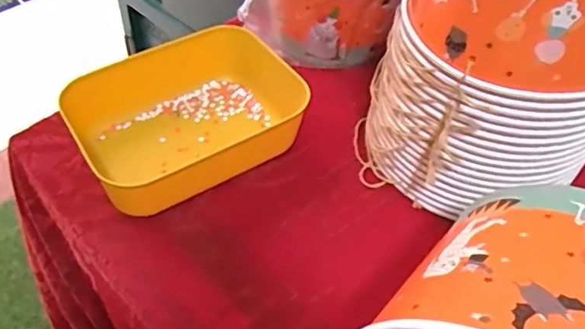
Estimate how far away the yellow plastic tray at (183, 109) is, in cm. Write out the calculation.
Edge pixels: (88, 166), (294, 69)
True span ≈ 19.8 cm
Span in the image = √((294 - 88)² + (166 - 69)²) = 228 px
Focal length ≈ 540 px
Distance = focal length × true span / span in the image = 540 × 19.8 / 228 = 46.9 cm
